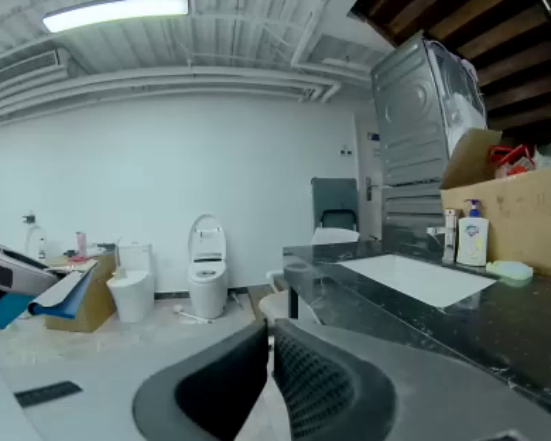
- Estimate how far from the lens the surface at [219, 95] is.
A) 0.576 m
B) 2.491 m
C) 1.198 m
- B
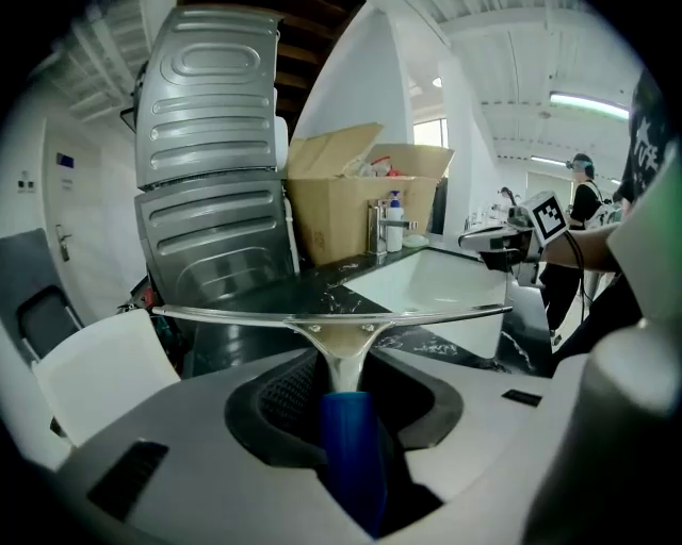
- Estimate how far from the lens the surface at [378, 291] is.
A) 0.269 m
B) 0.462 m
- B
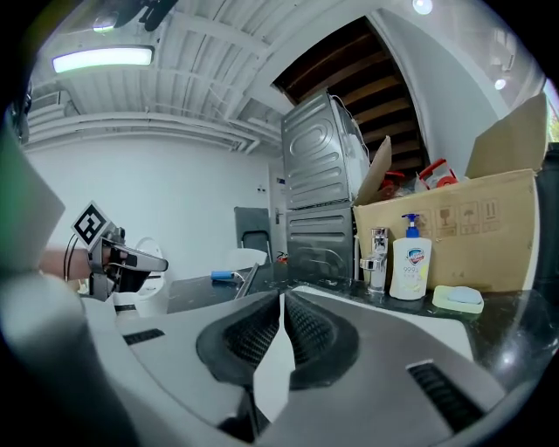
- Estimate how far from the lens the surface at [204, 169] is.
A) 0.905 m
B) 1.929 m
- B
